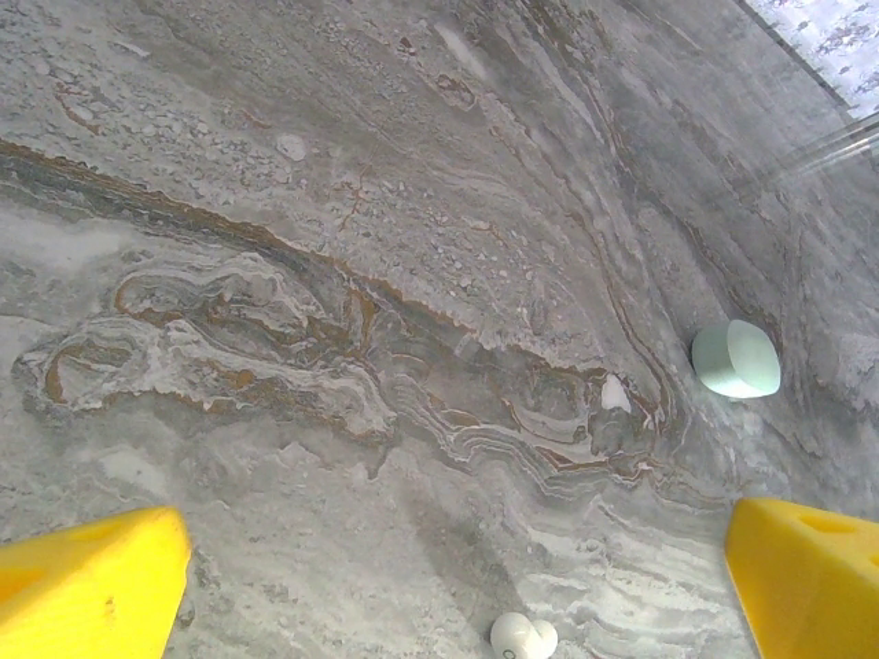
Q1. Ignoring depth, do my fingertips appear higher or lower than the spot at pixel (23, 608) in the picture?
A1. higher

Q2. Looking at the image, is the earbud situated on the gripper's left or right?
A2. right

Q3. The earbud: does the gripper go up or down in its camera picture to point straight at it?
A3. down

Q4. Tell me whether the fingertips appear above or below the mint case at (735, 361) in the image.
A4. below

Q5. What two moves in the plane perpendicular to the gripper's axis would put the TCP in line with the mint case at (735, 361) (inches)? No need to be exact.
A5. 6 inches right / 3 inches down

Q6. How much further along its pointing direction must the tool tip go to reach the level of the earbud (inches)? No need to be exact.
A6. ~2 inches

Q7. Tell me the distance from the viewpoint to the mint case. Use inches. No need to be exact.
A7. ~11 inches

